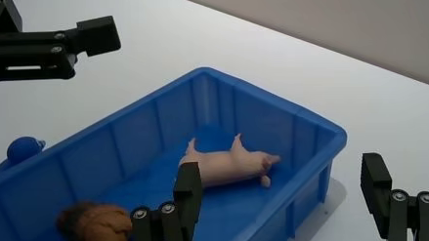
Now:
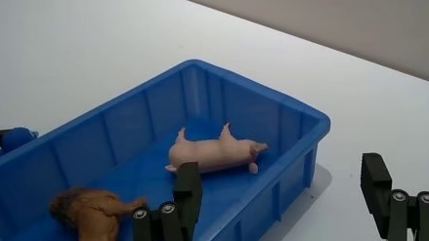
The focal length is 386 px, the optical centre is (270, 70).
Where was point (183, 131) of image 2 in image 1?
[193, 142]
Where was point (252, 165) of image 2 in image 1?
[264, 178]
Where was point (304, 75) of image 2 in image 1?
[316, 83]
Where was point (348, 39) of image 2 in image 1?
[361, 46]
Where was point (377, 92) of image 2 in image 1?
[392, 101]
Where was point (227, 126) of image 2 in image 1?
[238, 137]
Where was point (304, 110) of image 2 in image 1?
[319, 123]
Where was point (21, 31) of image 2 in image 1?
hidden
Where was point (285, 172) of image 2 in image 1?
[301, 189]
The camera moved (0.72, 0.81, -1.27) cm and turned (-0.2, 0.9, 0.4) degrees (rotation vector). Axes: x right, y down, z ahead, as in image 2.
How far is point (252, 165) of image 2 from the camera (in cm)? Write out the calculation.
In image 1: (264, 178)
Lens distortion: small
With the camera's turn undone = (264, 178) rotated by (0.2, -0.9, -0.4) degrees = (259, 177)
Disparity in y = 177 − 165 = 12 px
Pixels from centre = 177 − 70 = 107 px
Depth = (focal length × move down − pixels from centre × move ahead) / disparity = (386 × 0.81 − 107 × (-1.27)) / 12 = (312.66 − (-135.89)) / 12 = 448.55 / 12 = 37.4 cm
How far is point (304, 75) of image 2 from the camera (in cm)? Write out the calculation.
In image 1: (316, 83)
Lens distortion: small
With the camera's turn undone = (316, 83) rotated by (0.2, -0.9, -0.4) degrees = (310, 81)
Disparity in x = 310 − 304 = 6 px, too small to triangulate
Estimated depth ≈ 52.9 cm
